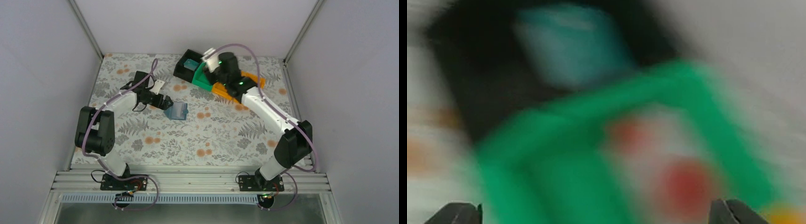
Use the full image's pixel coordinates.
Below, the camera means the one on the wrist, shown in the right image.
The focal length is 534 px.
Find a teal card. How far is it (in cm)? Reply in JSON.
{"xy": [569, 44], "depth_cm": 44.8}
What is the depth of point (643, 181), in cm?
37.9
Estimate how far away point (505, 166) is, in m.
0.353
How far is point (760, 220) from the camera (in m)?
0.081
